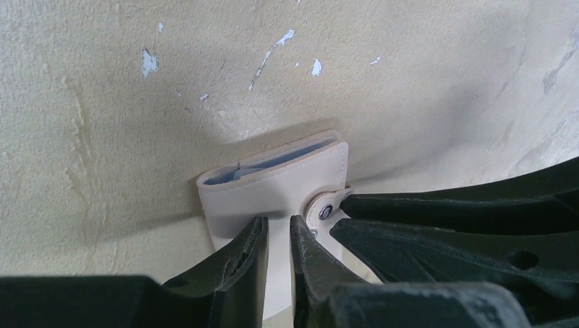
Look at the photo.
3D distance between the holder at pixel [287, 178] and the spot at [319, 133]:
32 millimetres
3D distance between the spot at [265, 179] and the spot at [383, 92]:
86 millimetres
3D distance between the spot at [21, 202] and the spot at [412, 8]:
184 millimetres
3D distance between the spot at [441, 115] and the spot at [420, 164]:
39 millimetres
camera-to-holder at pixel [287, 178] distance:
145 millimetres
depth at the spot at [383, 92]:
173 millimetres
